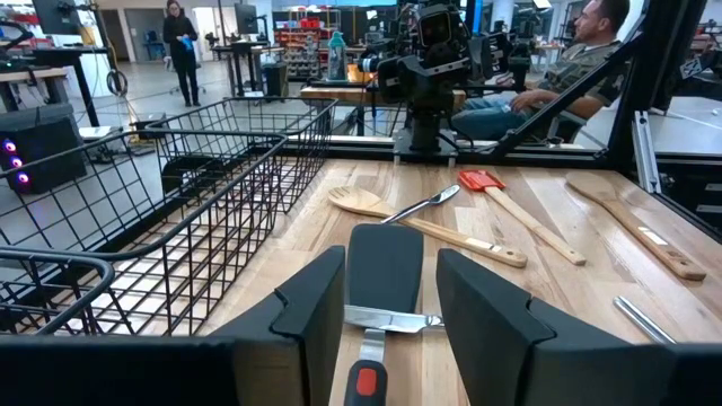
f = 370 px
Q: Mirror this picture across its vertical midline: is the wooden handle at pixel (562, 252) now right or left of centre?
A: left
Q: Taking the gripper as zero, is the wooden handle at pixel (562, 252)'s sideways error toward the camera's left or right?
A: right
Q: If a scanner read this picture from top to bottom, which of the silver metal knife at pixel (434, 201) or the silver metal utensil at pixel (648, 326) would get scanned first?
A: the silver metal knife
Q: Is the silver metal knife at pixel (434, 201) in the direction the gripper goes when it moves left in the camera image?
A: no
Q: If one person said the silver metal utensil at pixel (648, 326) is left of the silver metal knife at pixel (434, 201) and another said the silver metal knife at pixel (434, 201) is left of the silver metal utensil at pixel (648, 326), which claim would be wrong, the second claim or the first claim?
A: the first claim
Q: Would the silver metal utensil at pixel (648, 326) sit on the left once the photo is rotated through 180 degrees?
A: yes
